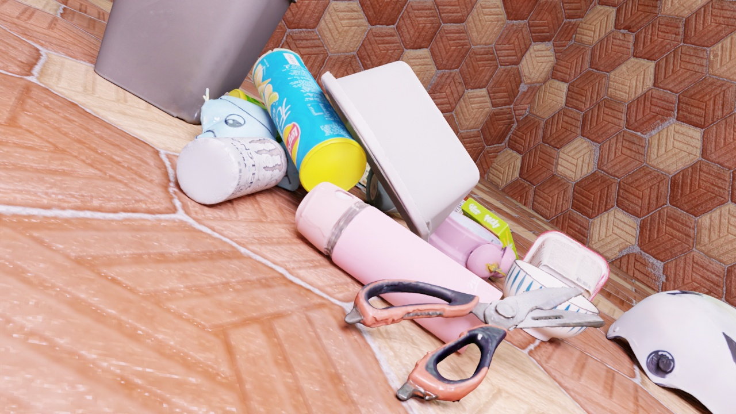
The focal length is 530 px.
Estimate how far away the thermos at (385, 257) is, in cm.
49.7
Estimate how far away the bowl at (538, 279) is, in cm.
65.8
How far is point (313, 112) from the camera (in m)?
0.56
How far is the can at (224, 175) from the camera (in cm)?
51.9
